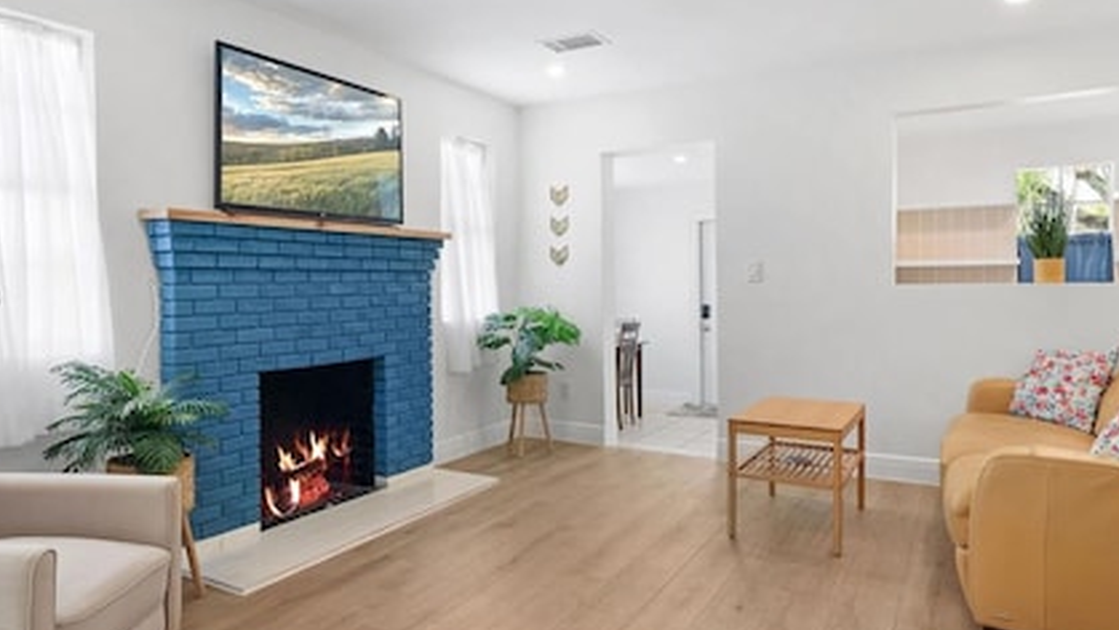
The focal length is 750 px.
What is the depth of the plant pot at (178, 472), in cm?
289.8
